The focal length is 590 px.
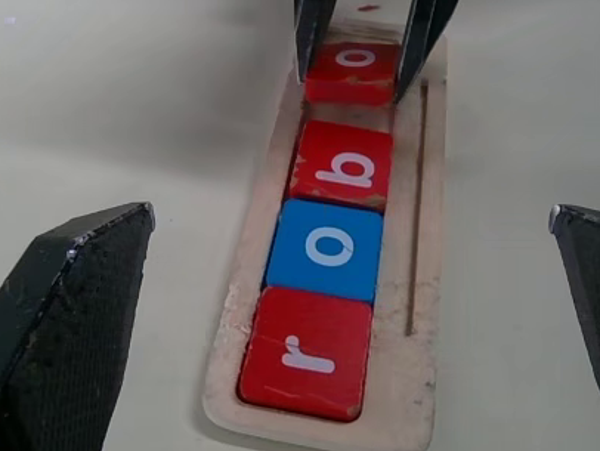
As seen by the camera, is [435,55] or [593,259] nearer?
[593,259]

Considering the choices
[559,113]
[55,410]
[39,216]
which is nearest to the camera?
[55,410]

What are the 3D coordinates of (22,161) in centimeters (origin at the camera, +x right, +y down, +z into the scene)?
(-9.3, -2.1, 19.4)

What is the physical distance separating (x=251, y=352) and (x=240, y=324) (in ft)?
0.036

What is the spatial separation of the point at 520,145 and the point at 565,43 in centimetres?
6.7

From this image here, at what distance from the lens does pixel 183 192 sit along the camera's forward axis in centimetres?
19.0

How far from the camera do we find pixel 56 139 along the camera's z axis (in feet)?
0.655

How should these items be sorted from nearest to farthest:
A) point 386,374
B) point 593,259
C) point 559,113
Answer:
point 593,259 < point 386,374 < point 559,113

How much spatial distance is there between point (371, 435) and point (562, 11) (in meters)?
0.207

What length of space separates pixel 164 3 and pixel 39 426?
0.706 feet

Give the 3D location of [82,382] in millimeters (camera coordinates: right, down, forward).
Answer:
(-27, 20, 74)

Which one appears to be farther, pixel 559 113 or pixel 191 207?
pixel 559 113

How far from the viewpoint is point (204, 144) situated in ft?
0.661

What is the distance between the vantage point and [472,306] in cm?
17.0

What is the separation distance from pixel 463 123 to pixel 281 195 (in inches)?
2.98

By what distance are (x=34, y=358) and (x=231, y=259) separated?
4.50 inches

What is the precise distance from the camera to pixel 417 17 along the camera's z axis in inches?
7.41

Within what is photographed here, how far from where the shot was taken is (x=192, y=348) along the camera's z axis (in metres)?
0.161

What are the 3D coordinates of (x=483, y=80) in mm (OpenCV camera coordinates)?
(72, -56, 224)

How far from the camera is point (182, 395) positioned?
0.154m

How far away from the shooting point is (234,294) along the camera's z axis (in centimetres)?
16.6

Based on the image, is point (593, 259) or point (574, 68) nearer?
point (593, 259)

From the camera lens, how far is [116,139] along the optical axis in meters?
0.201
